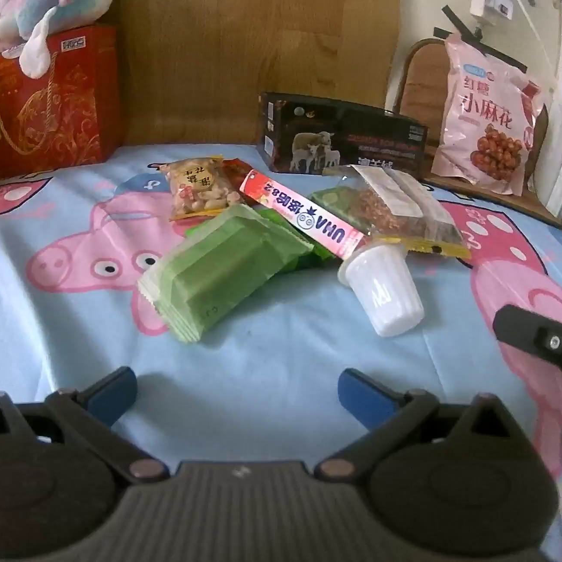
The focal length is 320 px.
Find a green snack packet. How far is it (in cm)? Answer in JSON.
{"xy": [237, 250], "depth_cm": 16.6}
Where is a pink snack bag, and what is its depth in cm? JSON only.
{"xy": [486, 149], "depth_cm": 33.3}
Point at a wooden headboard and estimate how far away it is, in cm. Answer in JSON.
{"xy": [198, 61], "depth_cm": 37.0}
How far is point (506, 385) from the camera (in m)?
0.139
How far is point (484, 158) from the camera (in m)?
0.343
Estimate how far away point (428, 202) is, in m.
0.200
